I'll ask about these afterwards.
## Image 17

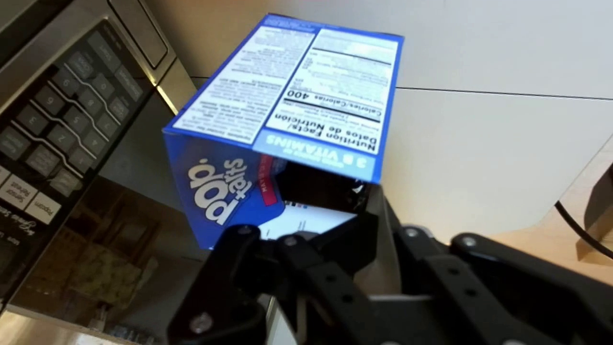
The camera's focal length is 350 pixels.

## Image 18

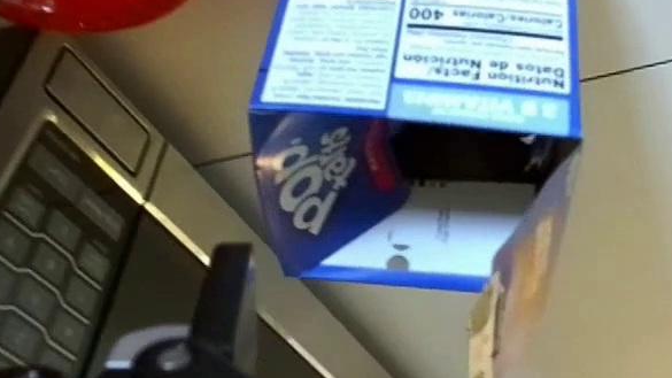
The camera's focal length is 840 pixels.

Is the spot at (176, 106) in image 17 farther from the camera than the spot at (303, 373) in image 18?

No

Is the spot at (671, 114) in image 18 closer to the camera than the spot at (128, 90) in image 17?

No

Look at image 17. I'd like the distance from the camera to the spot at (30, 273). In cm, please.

22.8

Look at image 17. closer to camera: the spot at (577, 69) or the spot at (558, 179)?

spot at (577, 69)

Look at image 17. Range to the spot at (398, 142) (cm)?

38.8

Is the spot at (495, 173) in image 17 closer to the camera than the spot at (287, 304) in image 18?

Yes

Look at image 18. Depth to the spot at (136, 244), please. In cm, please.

40.5

